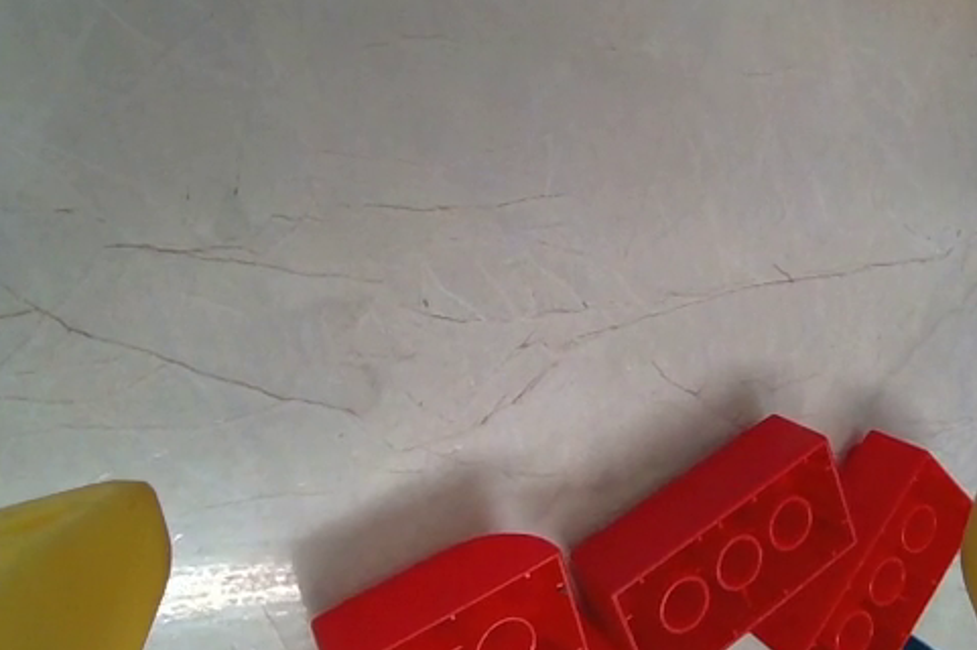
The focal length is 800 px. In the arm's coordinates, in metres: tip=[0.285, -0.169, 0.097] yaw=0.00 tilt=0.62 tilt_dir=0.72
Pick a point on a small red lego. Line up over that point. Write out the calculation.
Small red lego: at (689, 569)
Where the gripper would land: (379, 382)
Offset right in the image ≈ 0.063 m
Offset up in the image ≈ -0.046 m
Image right, in the arm's axes = (cos(yaw), sin(yaw)) = (cos(0.00), sin(0.00)) = (1.000, 0.000)
Image up, in the arm's axes = (-sin(yaw), cos(yaw)) = (0.000, 1.000)
Move = offset right × image right + offset up × image up = 0.063 × (1.000, 0.000) + (-0.046) × (0.000, 1.000) = (0.063, -0.046) m
Goal = tip + move = (0.285, -0.169) + (0.063, -0.046) = (0.348, -0.215) m
Distance to move = √(0.063² + (-0.046)²) = 0.078 m
Lined up before the move (within 0.02 m)? 0.078 ≥ 0.02, so no
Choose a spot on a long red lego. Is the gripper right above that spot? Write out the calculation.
Long red lego: at (843, 630)
Where the gripper would land: (379, 382)
Offset right in the image ≈ 0.109 m
Offset up in the image ≈ -0.073 m
Image right, in the arm's axes = (cos(yaw), sin(yaw)) = (cos(0.00), sin(0.00)) = (1.000, 0.000)
Image up, in the arm's axes = (-sin(yaw), cos(yaw)) = (0.000, 1.000)
Move = offset right × image right + offset up × image up = 0.109 × (1.000, 0.000) + (-0.073) × (0.000, 1.000) = (0.109, -0.073) m
Goal = tip + move = (0.285, -0.169) + (0.109, -0.073) = (0.394, -0.242) m
Distance to move = √(0.109² + (-0.073)²) = 0.131 m
Lined up (within 0.02 m)? 0.131 ≥ 0.02, so no
